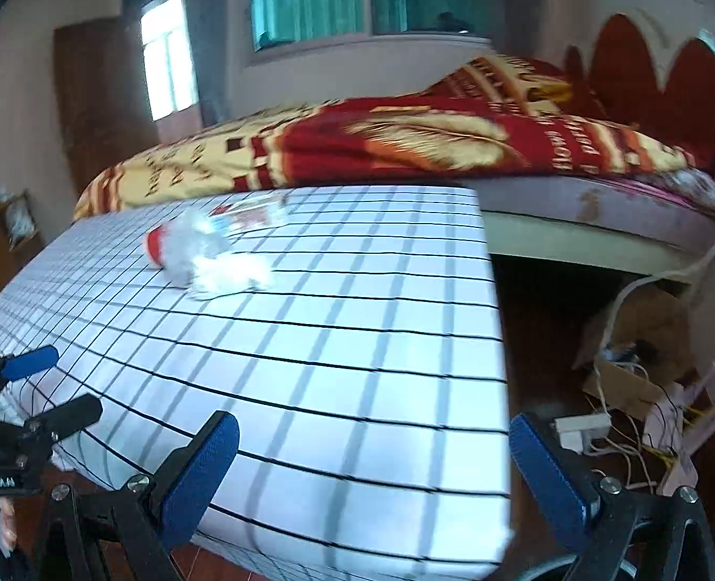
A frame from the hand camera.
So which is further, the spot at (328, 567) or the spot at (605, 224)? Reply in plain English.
the spot at (605, 224)
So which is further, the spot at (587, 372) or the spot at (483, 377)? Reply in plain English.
the spot at (587, 372)
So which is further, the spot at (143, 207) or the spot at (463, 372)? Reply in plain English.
the spot at (143, 207)
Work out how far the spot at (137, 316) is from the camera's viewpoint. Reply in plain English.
Maybe 302 mm.
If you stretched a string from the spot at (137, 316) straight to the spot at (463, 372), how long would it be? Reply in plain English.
335 mm
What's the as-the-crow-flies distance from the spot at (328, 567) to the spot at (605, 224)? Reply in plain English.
Estimated: 736 mm.
